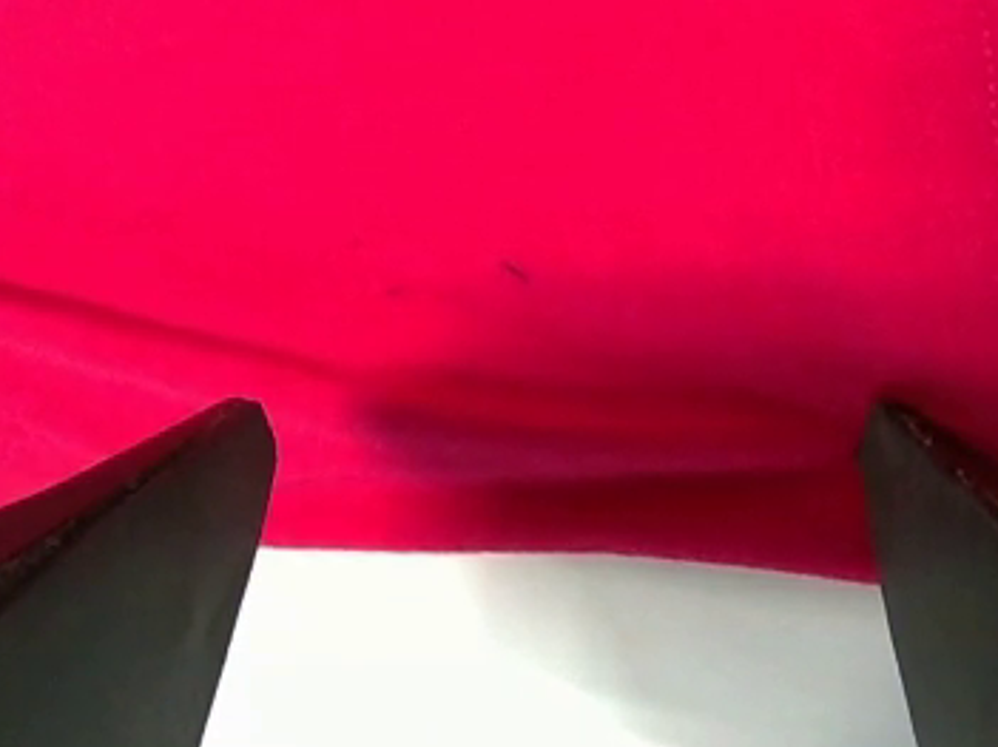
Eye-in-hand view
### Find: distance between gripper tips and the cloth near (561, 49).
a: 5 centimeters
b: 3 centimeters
a: 5 centimeters

